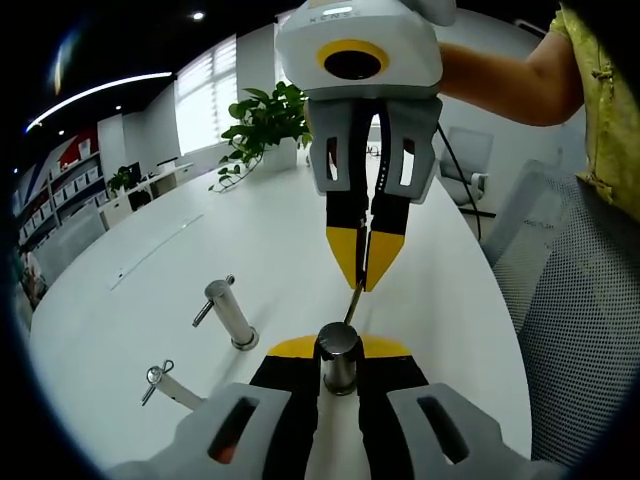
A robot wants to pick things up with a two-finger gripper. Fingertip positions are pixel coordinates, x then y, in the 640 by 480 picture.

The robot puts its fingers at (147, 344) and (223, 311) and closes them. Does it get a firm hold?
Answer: No

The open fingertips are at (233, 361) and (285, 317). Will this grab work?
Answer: No

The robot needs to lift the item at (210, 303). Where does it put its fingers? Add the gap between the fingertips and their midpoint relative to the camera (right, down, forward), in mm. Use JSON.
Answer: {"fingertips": [[197, 351], [252, 293]], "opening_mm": 69, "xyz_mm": [-84, 60, 140]}

